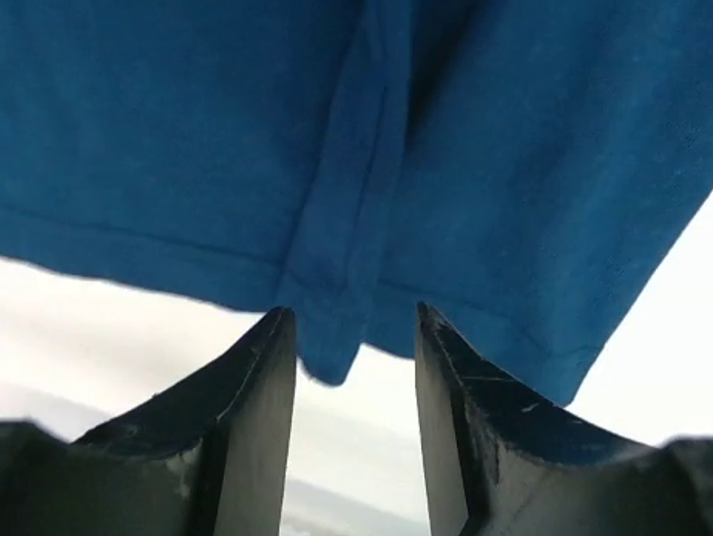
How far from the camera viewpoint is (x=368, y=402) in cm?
24.2

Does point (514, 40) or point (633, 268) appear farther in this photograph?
point (633, 268)

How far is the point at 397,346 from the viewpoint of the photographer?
216 millimetres

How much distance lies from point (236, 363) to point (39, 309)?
0.178 m

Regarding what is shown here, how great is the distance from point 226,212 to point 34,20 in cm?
7.6

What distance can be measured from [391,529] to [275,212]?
0.611ft

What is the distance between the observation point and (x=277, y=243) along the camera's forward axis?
19.7cm

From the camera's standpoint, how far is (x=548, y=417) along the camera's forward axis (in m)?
0.082

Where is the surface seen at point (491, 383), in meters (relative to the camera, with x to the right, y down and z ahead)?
(0.021, 0.018, 0.096)

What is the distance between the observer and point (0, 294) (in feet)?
0.801

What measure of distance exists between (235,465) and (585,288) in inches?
5.39

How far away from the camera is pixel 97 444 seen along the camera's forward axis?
0.223 feet

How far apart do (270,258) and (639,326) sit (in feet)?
0.400

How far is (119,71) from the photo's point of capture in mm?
168

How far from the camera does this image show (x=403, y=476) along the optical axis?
270mm

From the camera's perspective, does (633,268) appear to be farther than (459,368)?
Yes

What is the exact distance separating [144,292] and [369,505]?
0.148 m

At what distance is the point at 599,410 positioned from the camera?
0.728 feet

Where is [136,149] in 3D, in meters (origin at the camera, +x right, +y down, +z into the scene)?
(-0.068, -0.037, 0.183)

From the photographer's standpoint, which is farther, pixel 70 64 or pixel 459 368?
pixel 70 64

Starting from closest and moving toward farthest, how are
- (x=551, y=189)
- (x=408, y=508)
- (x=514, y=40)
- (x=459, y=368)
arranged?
(x=459, y=368)
(x=514, y=40)
(x=551, y=189)
(x=408, y=508)

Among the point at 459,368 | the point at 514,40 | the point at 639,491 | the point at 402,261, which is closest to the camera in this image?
the point at 639,491

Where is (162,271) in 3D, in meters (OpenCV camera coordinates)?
(-0.069, 0.001, 0.212)
